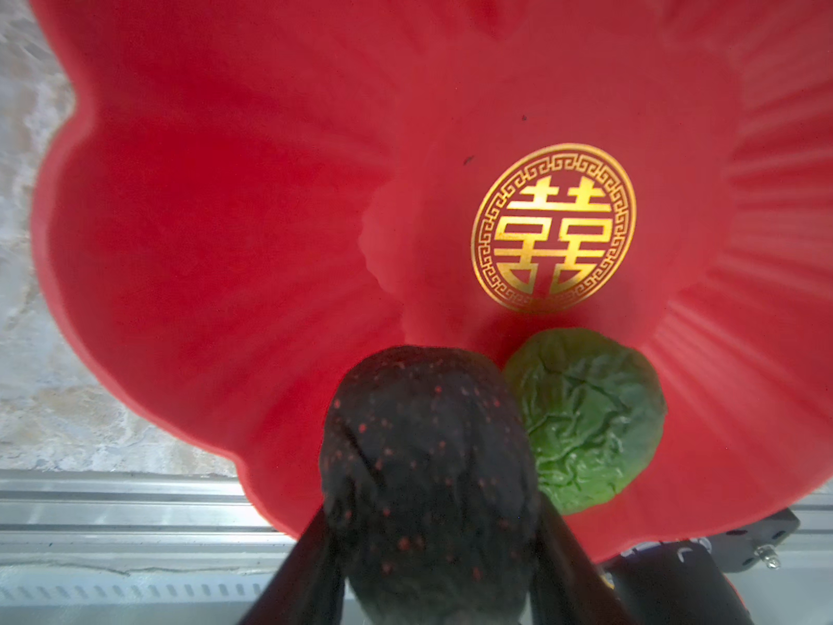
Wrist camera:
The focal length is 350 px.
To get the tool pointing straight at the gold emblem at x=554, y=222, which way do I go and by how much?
40 millimeters right / 59 millimeters up

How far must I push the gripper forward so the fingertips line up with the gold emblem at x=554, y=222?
64 millimeters

